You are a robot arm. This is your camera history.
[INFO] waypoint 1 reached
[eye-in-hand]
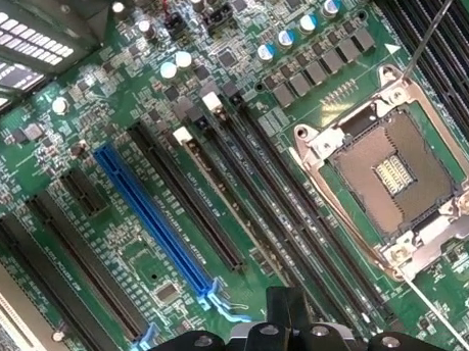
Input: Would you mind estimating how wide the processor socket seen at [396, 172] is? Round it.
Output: Just about 3 inches.
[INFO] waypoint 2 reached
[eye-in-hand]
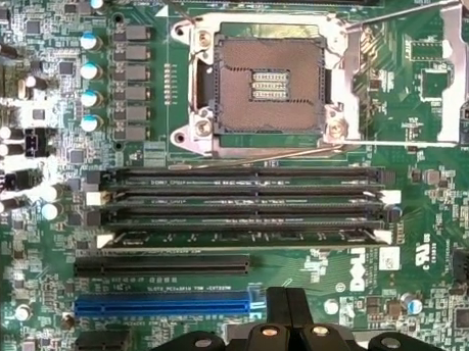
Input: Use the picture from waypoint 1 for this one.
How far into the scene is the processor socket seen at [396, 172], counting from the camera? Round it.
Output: Its depth is about 9 inches.
